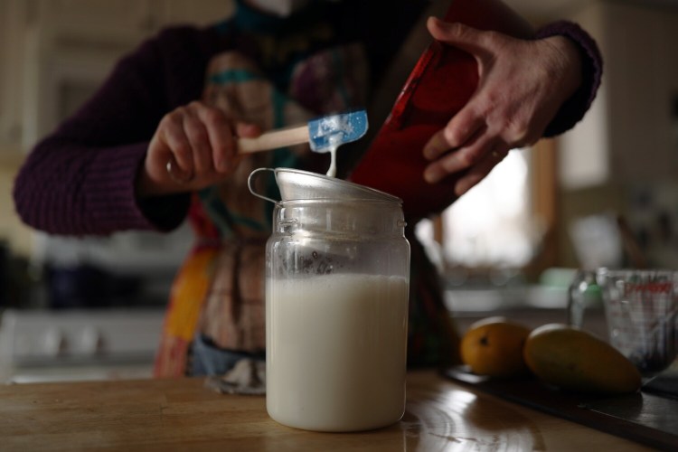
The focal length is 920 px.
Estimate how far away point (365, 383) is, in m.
0.775
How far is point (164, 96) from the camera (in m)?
1.143
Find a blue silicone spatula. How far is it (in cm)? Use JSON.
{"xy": [312, 134], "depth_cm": 83.9}
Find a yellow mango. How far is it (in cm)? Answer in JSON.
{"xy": [579, 361], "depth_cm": 86.7}
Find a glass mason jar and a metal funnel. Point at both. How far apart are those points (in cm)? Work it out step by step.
Glass mason jar: pixel (336, 313), depth ~ 76.6 cm
Metal funnel: pixel (316, 186), depth ~ 77.2 cm
Offset in the image plane ~ 10.7 cm
Depth offset = 77.2 - 76.6 = 0.6 cm
Distance = sqrt(offset in the image plane**2 + depth offset**2) = sqrt(10.7**2 + 0.6**2) = 10.7 cm
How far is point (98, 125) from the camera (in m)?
1.081
